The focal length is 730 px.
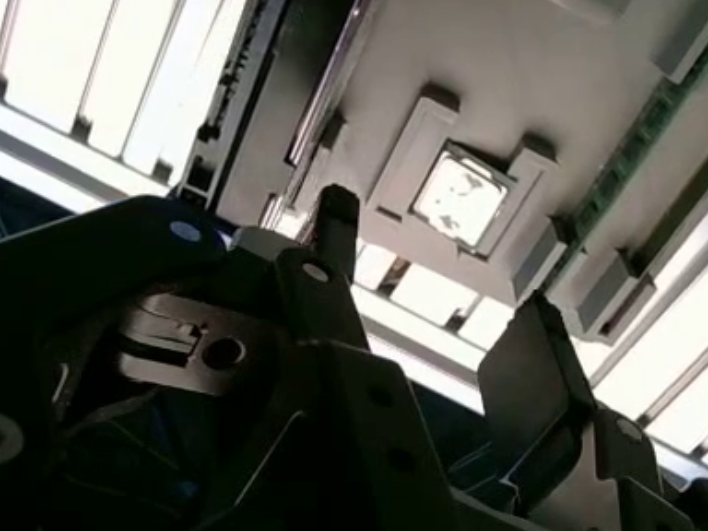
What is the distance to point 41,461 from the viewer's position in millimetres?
65

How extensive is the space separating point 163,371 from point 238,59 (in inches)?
3.31

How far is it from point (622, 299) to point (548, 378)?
0.20m

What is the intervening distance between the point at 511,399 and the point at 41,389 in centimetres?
9.2

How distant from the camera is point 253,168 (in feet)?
0.57

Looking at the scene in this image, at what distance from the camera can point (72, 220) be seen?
3.94 inches

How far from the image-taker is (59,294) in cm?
8.6

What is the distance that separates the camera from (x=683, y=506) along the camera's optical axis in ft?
0.38

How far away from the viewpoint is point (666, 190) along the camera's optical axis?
316 mm

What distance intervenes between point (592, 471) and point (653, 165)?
235 mm

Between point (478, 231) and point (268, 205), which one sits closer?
point (268, 205)

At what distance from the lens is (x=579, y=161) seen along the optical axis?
314 millimetres

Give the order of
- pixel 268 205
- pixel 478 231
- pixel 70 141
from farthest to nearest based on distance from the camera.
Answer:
pixel 70 141
pixel 478 231
pixel 268 205

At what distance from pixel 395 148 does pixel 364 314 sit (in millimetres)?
96

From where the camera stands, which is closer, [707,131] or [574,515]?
[574,515]

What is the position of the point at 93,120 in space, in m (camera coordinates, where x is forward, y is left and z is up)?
(0.339, 0.118, 0.065)

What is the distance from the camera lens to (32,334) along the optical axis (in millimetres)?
78

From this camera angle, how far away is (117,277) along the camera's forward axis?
0.09 meters

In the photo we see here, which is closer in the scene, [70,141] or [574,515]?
[574,515]

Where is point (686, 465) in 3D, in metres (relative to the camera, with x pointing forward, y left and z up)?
(0.394, -0.187, -0.112)

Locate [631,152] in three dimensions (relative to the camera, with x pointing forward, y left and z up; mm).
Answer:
(293, -111, 45)

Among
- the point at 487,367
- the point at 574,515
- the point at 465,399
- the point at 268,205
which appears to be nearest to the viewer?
the point at 574,515

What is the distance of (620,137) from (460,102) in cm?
6.9
